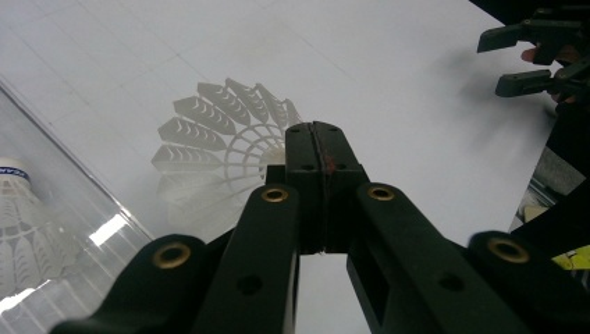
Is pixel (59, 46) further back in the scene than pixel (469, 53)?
No.
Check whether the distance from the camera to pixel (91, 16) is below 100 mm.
No.
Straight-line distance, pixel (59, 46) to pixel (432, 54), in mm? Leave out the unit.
395
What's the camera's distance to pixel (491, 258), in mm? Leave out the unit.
60
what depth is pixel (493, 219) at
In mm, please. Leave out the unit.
289
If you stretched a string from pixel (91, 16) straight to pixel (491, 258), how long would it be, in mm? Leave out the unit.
359
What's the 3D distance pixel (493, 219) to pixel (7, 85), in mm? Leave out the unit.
434
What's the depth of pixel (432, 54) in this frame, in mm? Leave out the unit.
375
